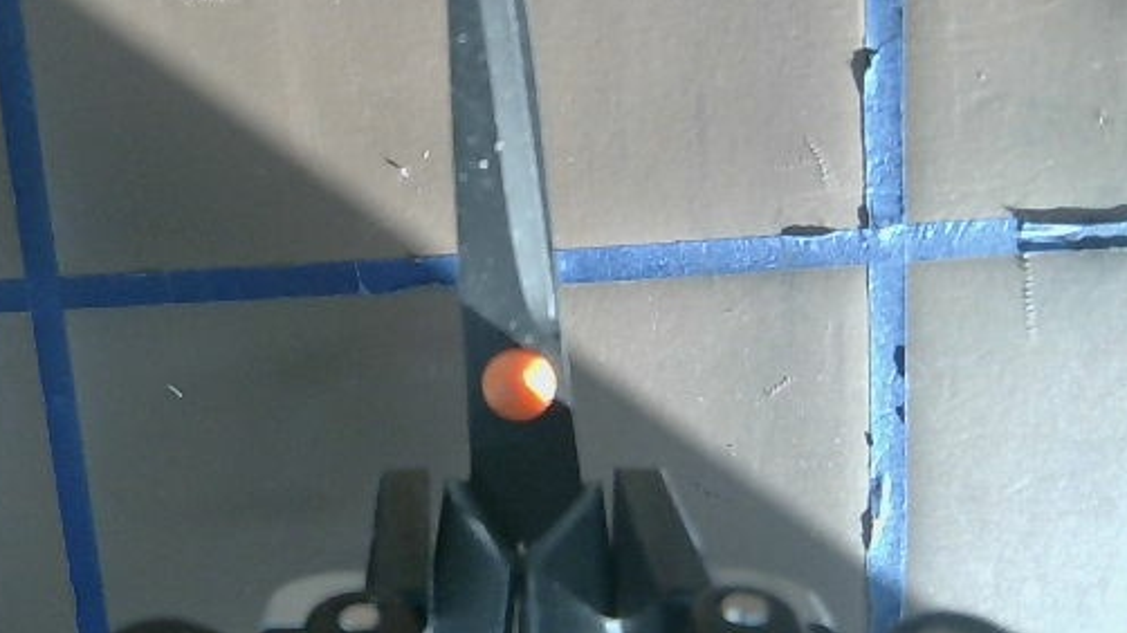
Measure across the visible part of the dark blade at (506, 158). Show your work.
Physical size ≈ 1.2 cm
Opposite edges: (454, 162), (539, 156)
Size in pixels = √((539 - 454)² + (162 - 156)²) = 85 px
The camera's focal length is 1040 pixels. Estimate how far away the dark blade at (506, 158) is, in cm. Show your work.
Distance = focal length × physical size / size in pixels = 1040 × 1.2 / 85 = 14.7 cm
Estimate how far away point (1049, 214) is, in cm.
27.4
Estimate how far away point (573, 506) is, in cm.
14.0
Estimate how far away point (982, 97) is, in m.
0.271
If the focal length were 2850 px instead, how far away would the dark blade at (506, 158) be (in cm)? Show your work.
Distance = focal length × physical size / size in pixels = 2850 × 1.2 / 85 = 40.2 cm
